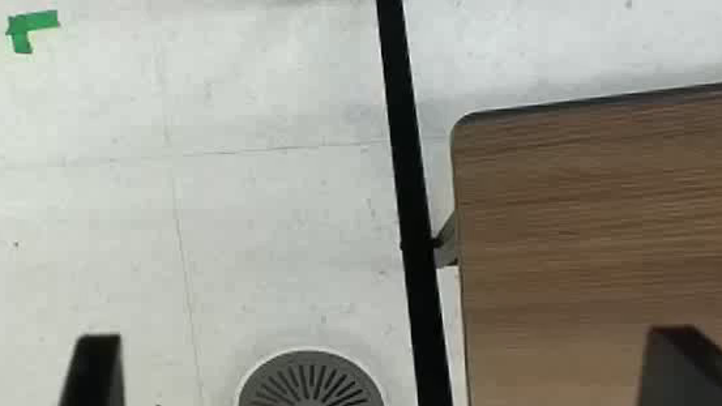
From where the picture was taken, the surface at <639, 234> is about 2.2 feet away.
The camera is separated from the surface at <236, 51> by 4.5 feet.
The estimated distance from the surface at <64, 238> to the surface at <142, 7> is 1.3 feet.
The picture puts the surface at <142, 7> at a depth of 4.4 feet.
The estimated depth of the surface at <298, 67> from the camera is 4.6 feet.
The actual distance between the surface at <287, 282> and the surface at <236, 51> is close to 1.2 feet.
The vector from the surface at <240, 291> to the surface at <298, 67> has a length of 1.2 feet.
